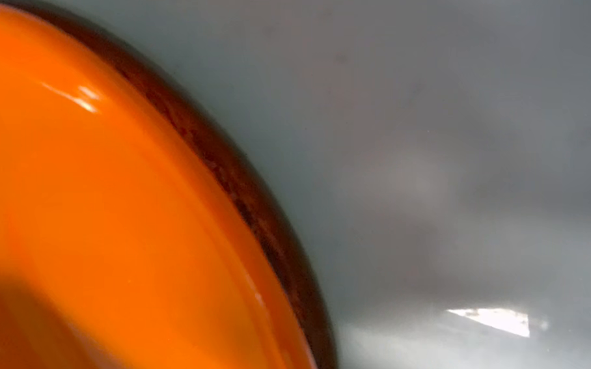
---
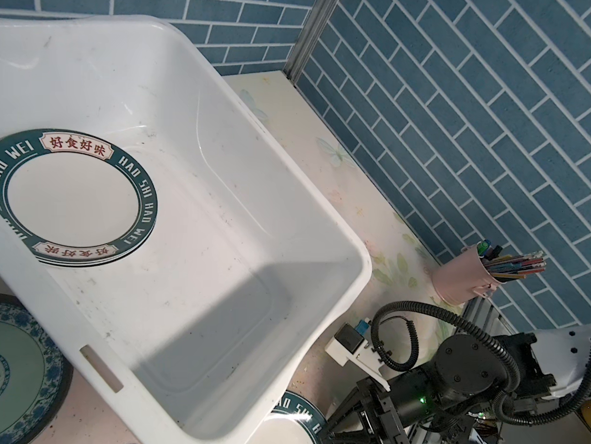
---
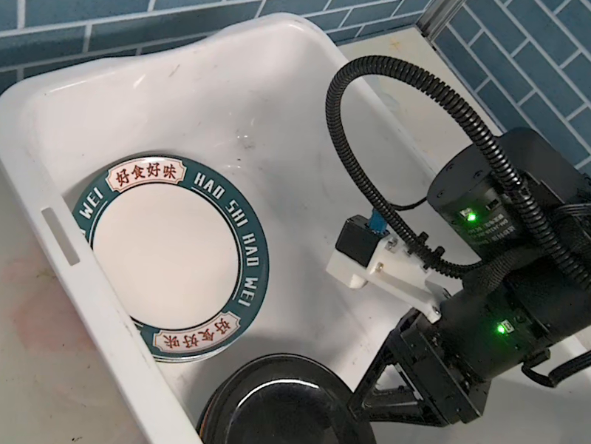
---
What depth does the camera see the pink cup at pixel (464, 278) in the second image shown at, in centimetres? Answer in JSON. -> {"value_cm": 66.0}
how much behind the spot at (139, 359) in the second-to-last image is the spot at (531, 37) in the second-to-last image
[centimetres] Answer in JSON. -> {"value_cm": 27.4}
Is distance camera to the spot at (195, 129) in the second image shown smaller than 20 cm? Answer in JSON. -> {"value": false}
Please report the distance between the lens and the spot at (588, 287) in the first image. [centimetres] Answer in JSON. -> {"value_cm": 8.5}
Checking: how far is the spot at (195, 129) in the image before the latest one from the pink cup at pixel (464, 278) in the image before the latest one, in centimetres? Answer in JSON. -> {"value_cm": 57.9}
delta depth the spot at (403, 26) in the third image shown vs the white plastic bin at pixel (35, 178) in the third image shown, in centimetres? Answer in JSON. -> {"value_cm": 59.9}
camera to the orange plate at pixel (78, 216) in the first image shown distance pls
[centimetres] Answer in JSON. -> {"value_cm": 11.1}
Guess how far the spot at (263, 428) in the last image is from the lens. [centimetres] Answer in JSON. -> {"value_cm": 40.2}
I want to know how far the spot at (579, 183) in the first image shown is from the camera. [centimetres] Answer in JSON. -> {"value_cm": 7.9}
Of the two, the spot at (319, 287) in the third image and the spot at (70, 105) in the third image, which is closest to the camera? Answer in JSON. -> {"value": "spot at (70, 105) in the third image"}
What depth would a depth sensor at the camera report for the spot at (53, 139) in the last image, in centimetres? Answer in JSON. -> {"value_cm": 35.2}
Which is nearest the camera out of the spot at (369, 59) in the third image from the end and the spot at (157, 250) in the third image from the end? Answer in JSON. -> {"value": "spot at (369, 59) in the third image from the end"}
